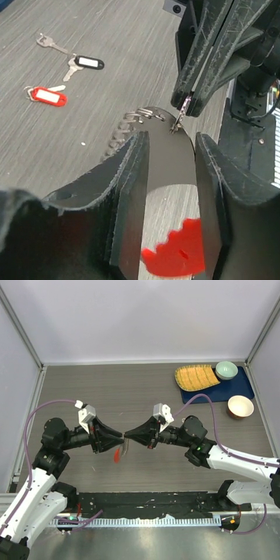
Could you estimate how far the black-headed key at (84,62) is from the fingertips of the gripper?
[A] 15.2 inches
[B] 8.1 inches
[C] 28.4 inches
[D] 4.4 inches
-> A
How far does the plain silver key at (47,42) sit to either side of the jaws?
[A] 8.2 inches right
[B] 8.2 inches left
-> B
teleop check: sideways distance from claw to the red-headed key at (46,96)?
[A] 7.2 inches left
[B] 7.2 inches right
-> A
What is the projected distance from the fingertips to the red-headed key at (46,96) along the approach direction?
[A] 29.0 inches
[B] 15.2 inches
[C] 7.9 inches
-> C
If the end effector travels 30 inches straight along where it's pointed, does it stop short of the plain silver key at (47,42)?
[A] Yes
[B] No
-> B
